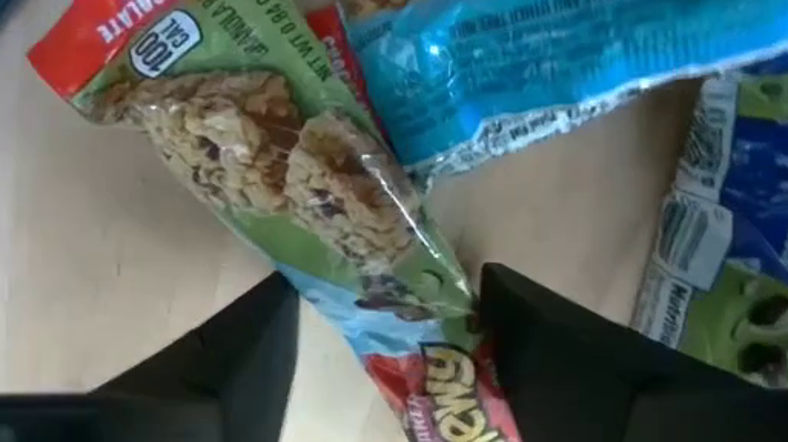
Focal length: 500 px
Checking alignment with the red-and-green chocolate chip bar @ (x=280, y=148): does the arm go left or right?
Left.
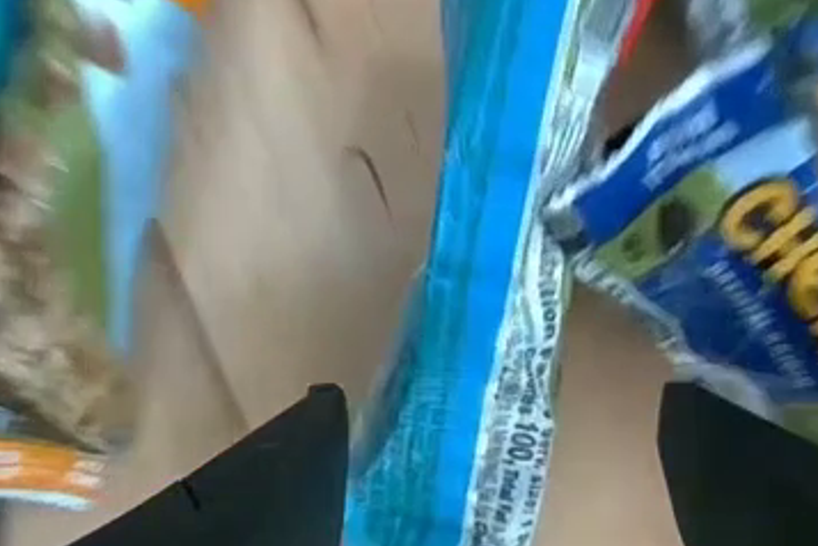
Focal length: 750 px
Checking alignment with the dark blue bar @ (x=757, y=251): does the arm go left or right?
Right.
